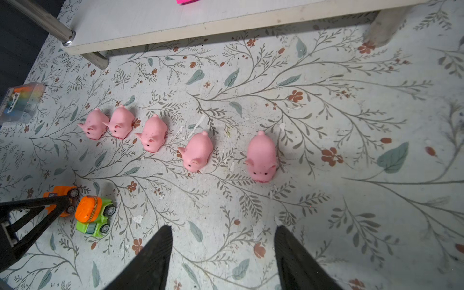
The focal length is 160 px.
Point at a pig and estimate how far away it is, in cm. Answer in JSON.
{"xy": [197, 151], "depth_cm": 19.1}
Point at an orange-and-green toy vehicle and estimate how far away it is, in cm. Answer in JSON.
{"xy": [94, 207], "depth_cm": 21.0}
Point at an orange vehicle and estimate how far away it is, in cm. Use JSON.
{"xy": [61, 190], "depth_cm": 25.3}
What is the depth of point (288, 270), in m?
0.077
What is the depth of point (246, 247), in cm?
16.9
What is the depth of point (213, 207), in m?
0.191
